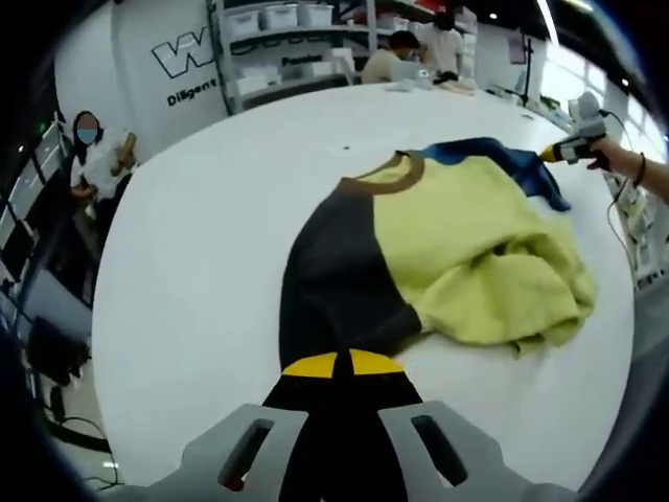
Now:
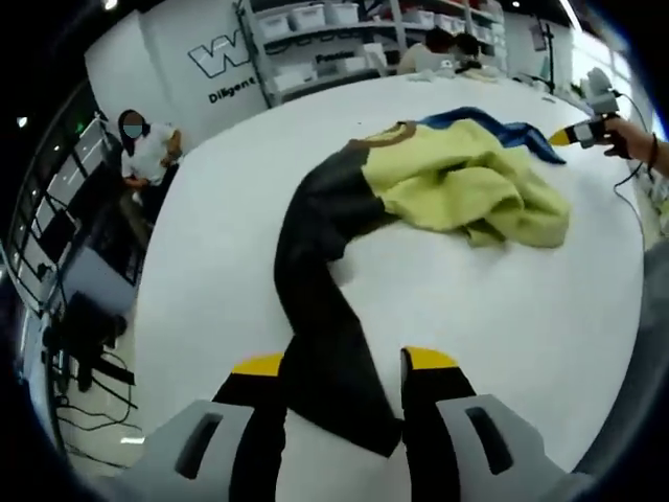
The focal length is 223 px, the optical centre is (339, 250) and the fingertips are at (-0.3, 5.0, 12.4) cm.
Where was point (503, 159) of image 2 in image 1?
[557, 245]
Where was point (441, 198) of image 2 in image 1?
[482, 296]
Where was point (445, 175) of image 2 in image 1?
[483, 258]
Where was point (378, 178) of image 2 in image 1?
[405, 270]
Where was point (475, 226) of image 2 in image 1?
[525, 339]
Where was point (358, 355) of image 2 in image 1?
out of view
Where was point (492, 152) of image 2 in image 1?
[543, 233]
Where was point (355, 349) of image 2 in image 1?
out of view
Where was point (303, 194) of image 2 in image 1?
[296, 279]
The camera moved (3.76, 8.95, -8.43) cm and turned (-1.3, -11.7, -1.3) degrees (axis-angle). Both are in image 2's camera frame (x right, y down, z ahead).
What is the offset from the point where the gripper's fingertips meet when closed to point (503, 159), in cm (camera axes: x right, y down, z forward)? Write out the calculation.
Match in image 1: (557, 245)
Lens distortion: too large to triangulate
Estimated depth: about 16.0 cm
Right of the camera: about 16.1 cm
Down from the camera: about -8.9 cm
From the fingertips = (right, down, depth) - fingertips = (16.1, -8.9, 16.0) - (-0.3, 5.0, 12.4) = (16.4, -13.9, 3.6) cm
Between the fingers? no
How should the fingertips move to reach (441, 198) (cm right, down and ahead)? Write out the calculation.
Match in image 1: (482, 296)
Lens distortion: too large to triangulate
Estimated depth: about 21.3 cm
Right of the camera: about 10.8 cm
Down from the camera: about -5.6 cm
From the fingertips = (right, down, depth) - fingertips = (10.8, -5.6, 21.3) - (-0.3, 5.0, 12.4) = (11.1, -10.6, 8.9) cm
Between the fingers? no
